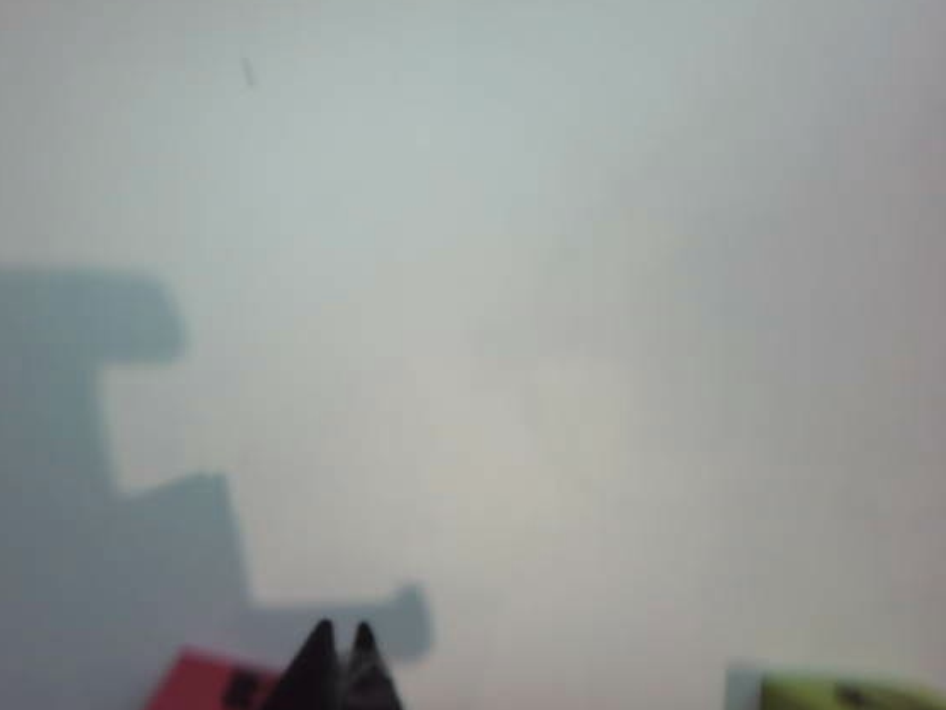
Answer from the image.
> For a straight-on approach to the red block at [208, 698], what lateral and vertical repositioning does the gripper need first?
4.1 centimetres left and 8.3 centimetres down.
> Along the viewing direction, how far away is the red block at [208, 698]?
About 18.4 centimetres from the camera.
